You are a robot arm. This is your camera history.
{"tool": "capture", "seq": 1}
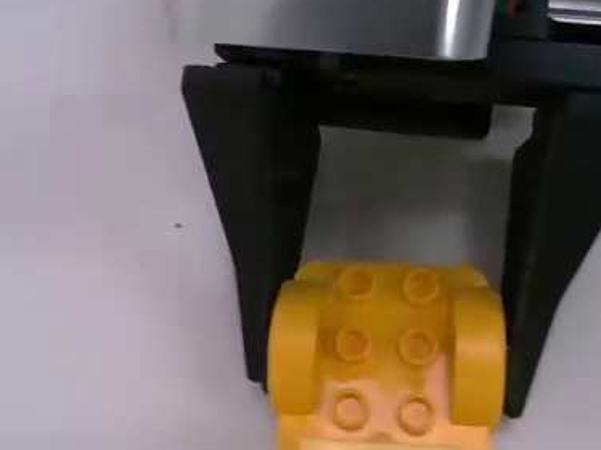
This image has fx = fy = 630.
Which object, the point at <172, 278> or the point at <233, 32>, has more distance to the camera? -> the point at <172, 278>
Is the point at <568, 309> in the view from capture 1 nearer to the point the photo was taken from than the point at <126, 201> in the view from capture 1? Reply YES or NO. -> YES
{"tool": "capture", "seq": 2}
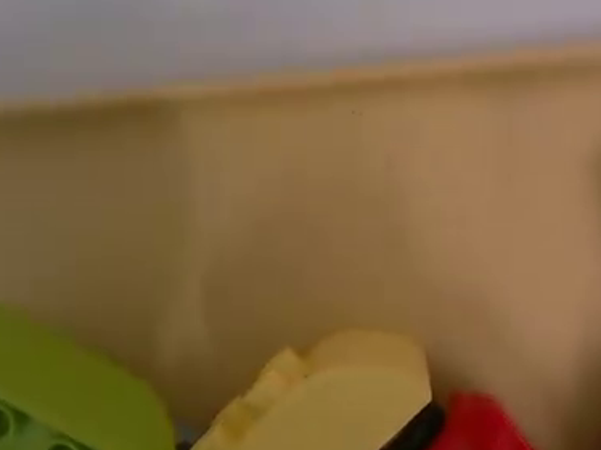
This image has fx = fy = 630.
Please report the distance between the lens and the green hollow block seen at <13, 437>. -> 0.120 meters
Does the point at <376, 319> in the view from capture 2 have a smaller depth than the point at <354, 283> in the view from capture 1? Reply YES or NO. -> YES
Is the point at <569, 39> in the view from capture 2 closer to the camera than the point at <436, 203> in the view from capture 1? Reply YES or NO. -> YES
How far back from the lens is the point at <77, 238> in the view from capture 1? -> 0.205 meters
